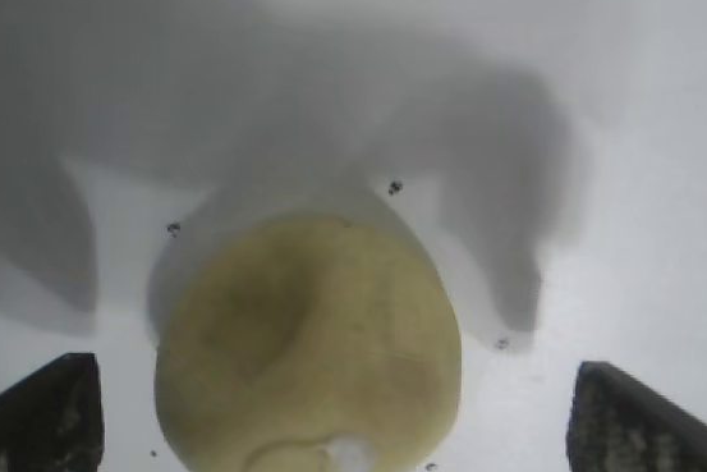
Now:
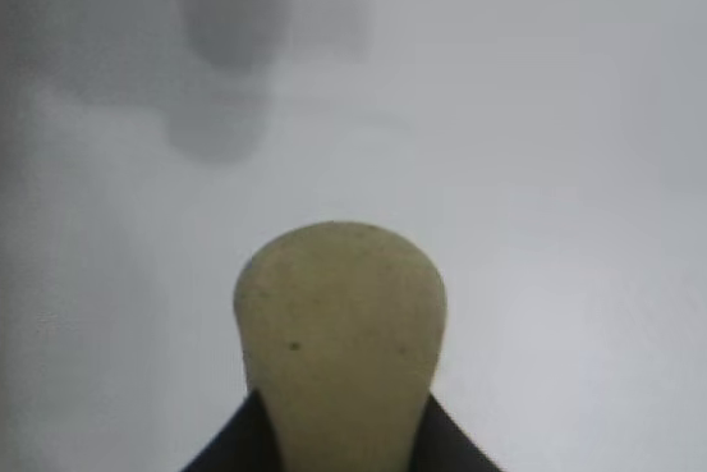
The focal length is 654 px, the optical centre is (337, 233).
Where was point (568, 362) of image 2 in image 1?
[704, 338]
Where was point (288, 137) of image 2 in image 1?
out of view
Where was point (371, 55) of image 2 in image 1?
out of view
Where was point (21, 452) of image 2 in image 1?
out of view
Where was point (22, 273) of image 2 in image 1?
out of view
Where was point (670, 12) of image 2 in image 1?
out of view
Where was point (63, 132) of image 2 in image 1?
out of view
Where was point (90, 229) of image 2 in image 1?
out of view
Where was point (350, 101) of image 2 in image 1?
out of view
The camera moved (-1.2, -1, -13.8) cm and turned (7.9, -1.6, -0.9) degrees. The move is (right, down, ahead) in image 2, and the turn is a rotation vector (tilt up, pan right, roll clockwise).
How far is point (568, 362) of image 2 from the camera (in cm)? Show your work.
Same point in image 1: (704, 338)
Lens distortion: small
Corrected for the turn = (704, 338) rotated by (-7.9, 1.6, 0.9) degrees = (739, 442)
Shift in x = 739 - 568 = 171 px
Pixels from centre = 739 - 337 = 402 px
Depth = (focal length * move right - pixels from centre * move ahead) / shift = (654 * (-1.2) - 402 * (-13.8)) / 171 = (-784.8 - (-5547.6)) / 171 = 4762.8 / 171 = 27.9 cm
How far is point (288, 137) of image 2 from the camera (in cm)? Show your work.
Same point in image 1: out of view, so can't triangulate
Estimated depth ~ 26.4 cm
